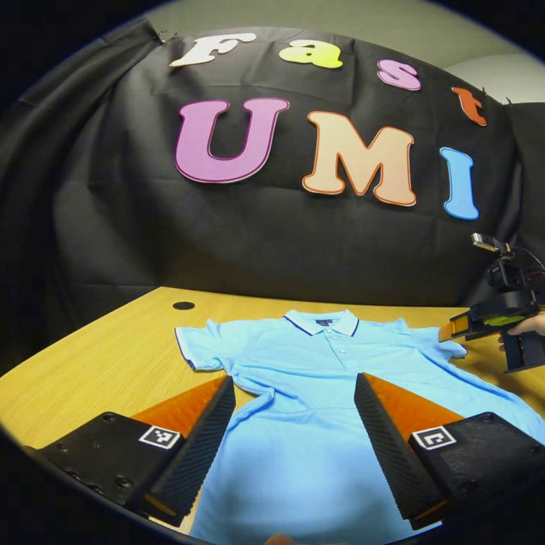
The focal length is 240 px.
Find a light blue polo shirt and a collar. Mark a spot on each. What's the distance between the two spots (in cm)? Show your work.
Light blue polo shirt: pixel (307, 434), depth ≈ 19.1 cm
Collar: pixel (344, 324), depth ≈ 50.2 cm
Difference across the image ≈ 10.9 cm
Depth difference = 50.2 - 19.1 = 31.1 cm
Distance = sqrt(difference across the image^2 + depth difference^2) = sqrt(10.9^2 + 31.1^2) = 33.0 cm
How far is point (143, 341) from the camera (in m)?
0.319
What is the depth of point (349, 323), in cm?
50.8
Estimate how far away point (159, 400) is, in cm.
20.2
